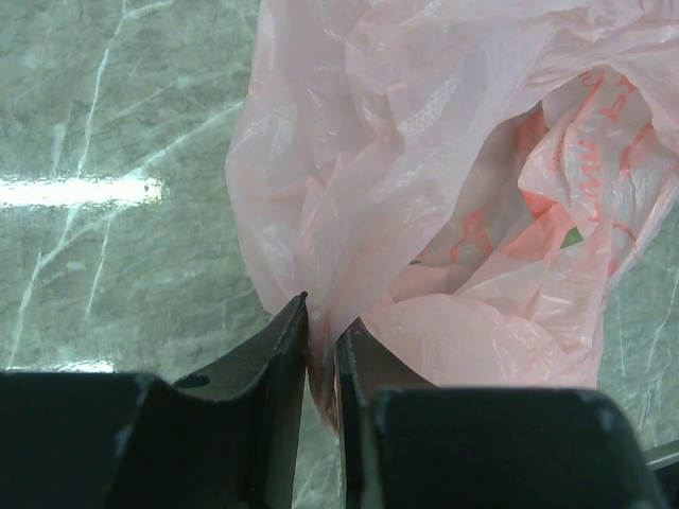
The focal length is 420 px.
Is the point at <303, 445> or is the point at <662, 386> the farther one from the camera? The point at <662, 386>
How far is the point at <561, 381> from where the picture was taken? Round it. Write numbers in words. Eight inches
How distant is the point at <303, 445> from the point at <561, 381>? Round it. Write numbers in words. Seven inches
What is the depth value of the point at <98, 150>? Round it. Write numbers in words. Nine inches
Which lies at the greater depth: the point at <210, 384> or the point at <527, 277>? The point at <527, 277>
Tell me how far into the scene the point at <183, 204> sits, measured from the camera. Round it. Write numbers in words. Ten inches
